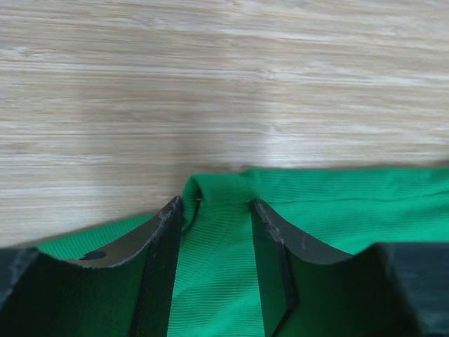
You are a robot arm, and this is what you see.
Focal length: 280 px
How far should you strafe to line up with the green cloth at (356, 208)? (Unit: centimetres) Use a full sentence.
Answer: Lining my fingers up with the green cloth at (356, 208) takes a sideways move of 8.6 cm to the right.
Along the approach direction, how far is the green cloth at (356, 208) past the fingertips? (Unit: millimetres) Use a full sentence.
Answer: Along where the gripper points, the separation between its tips and the green cloth at (356, 208) is 9 mm.
